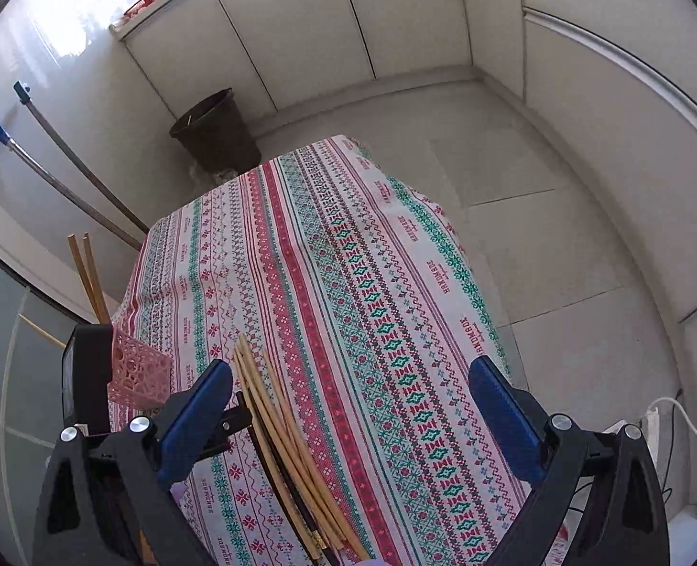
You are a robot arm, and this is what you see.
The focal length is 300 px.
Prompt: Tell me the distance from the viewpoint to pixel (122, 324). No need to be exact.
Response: About 409 millimetres

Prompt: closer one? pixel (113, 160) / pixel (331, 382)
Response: Pixel (331, 382)

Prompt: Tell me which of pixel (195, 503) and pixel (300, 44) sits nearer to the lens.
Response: Pixel (195, 503)

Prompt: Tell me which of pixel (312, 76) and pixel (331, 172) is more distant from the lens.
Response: Pixel (312, 76)

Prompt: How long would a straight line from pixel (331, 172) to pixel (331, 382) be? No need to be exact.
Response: About 295 millimetres

